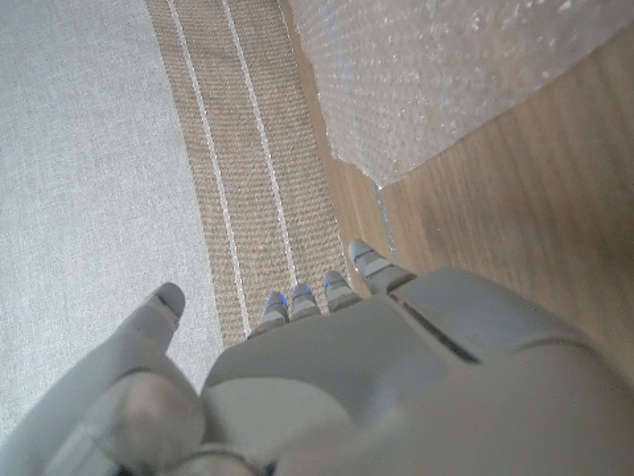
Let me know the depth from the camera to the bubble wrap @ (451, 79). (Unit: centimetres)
15.4
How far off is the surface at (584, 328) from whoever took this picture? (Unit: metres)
0.122
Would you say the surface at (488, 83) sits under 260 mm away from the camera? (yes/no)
yes
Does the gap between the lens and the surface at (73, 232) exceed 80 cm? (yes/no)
no
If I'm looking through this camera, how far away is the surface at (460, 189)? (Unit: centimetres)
17.2
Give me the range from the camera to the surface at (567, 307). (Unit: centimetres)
12.6
